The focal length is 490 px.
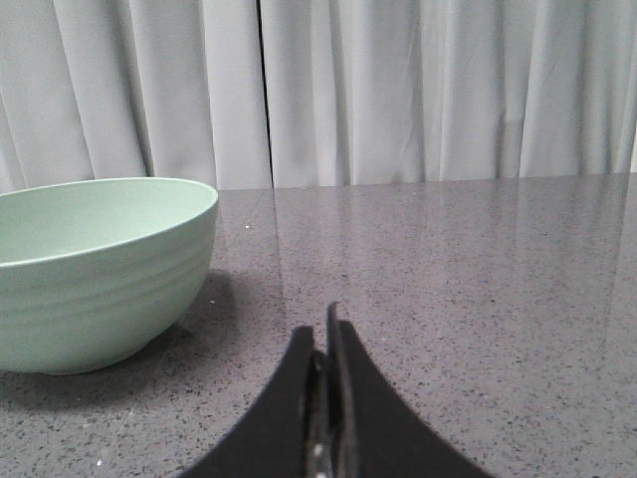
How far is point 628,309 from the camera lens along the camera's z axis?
35.6cm

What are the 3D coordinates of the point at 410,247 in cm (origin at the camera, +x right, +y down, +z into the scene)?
(9.7, 2.0, 50.0)

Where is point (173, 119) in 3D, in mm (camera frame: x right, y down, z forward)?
(-220, -168, 763)

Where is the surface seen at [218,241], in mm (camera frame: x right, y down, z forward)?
(-109, 16, 551)

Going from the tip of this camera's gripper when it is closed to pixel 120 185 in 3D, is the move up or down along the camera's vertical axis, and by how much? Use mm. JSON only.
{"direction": "up", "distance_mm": 67}

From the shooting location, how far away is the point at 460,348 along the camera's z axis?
32.1cm

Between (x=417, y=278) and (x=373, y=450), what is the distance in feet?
1.22

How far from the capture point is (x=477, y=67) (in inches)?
27.92

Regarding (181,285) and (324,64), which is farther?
(324,64)

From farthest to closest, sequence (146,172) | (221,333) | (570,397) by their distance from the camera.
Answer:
(146,172), (221,333), (570,397)

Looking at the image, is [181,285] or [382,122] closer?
[181,285]

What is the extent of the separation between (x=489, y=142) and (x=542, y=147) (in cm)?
8.0

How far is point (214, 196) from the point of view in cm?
34.1

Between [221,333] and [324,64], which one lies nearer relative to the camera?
[221,333]

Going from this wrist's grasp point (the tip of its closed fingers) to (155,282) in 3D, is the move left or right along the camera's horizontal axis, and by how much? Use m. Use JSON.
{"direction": "left", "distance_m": 0.094}

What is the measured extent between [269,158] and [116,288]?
1.756 feet

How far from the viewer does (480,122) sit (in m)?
0.73

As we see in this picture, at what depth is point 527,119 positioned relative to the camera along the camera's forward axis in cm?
73.5

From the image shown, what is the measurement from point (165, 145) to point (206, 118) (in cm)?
7.8

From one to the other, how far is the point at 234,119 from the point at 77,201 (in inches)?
14.95

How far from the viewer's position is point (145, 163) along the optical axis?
0.80m

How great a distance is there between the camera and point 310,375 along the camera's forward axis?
8.9 cm

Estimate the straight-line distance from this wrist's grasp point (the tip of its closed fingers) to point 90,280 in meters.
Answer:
0.18

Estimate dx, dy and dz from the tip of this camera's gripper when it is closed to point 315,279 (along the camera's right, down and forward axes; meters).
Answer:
(-0.003, 0.014, 0.321)

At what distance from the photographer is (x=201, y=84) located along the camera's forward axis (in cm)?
75.4

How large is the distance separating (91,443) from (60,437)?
0.02 metres

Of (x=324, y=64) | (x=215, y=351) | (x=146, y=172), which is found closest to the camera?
(x=215, y=351)
